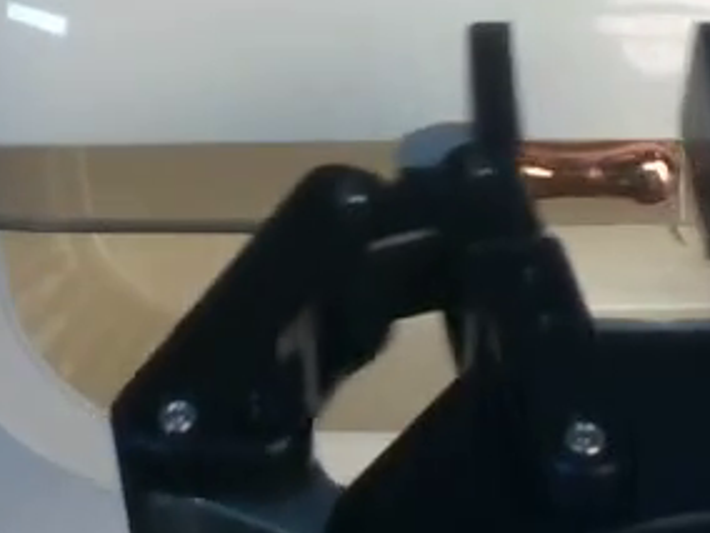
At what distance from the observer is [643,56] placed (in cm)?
31.1

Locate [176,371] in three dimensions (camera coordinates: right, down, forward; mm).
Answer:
(-19, 11, 162)

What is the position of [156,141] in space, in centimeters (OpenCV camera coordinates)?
(-4.1, -2.6, 31.5)

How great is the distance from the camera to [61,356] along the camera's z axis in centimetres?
47.5

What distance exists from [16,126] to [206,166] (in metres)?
0.040

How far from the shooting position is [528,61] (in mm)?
311

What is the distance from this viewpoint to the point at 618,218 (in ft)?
1.057

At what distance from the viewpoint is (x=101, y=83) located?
0.315 meters

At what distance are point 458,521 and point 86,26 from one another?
20.4 centimetres

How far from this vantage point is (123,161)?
0.320m

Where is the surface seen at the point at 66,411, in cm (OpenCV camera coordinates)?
(-8.7, 4.4, 45.8)

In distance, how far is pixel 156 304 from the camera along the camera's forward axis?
594mm

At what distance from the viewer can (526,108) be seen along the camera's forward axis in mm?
312

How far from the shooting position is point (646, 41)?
311 mm

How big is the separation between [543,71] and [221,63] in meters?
0.066
